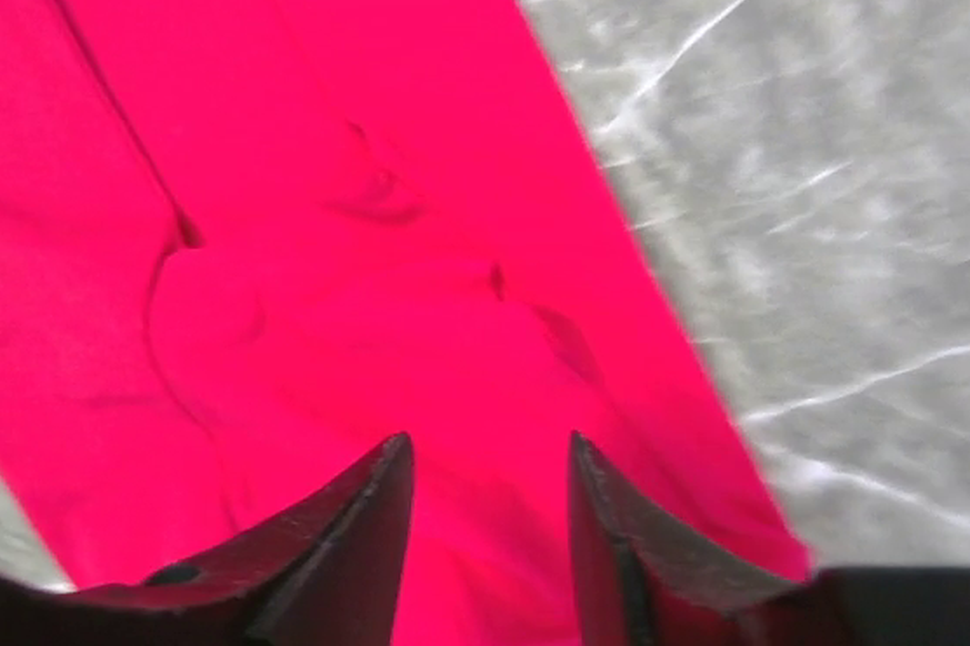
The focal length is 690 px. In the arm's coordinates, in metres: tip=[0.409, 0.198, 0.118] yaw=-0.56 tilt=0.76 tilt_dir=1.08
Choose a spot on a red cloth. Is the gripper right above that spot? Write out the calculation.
Red cloth: at (415, 262)
Where the gripper would land: (517, 388)
Offset right in the picture ≈ -0.035 m
Offset up in the picture ≈ 0.045 m
Picture right, in the arm's axes = (cos(yaw), sin(yaw)) = (cos(-0.56), sin(-0.56)) = (0.847, -0.531)
Picture up, in the arm's axes = (-sin(yaw), cos(yaw)) = (0.531, 0.847)
Move = offset right * picture right + offset up * picture up = -0.035 * (0.847, -0.531) + 0.045 * (0.531, 0.847) = (-0.006, 0.057) m
Target = tip + move = (0.409, 0.198) + (-0.006, 0.057) = (0.403, 0.255) m
Length of the move = sqrt((-0.006)^2 + 0.057^2) = 0.057 m
Lined up (within 0.02 m)? 0.057 >= 0.02, so no
